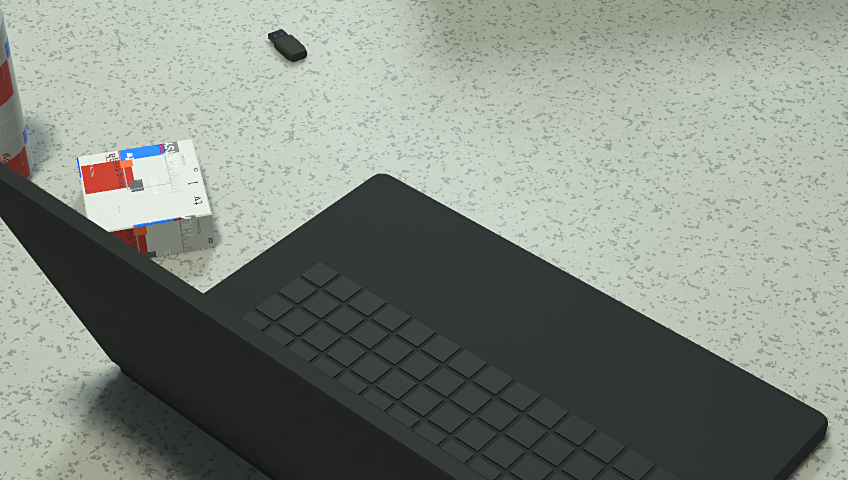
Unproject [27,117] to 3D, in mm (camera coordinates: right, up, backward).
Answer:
(-270, 84, -1102)

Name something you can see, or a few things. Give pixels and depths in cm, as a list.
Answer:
- USB stick [287,45]: 115.3 cm
- box [149,197]: 99.3 cm

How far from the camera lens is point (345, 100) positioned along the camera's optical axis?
1.12 m

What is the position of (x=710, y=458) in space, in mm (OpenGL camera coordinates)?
(151, -115, -851)

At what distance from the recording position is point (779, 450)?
2.807 ft

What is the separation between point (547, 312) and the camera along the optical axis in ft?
3.07

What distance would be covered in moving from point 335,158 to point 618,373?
269 millimetres

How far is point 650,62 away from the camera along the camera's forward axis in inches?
45.29

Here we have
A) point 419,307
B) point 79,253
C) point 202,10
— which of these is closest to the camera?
point 79,253

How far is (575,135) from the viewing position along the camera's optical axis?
1.08m

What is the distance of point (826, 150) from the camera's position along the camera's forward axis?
107.2cm

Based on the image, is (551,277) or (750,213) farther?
(750,213)

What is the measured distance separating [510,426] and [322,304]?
0.14 m

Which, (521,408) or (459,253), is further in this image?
(459,253)

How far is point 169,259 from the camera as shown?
991 mm

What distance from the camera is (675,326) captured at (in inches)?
37.20

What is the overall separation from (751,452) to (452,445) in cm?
15.8

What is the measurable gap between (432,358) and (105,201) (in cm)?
23.4
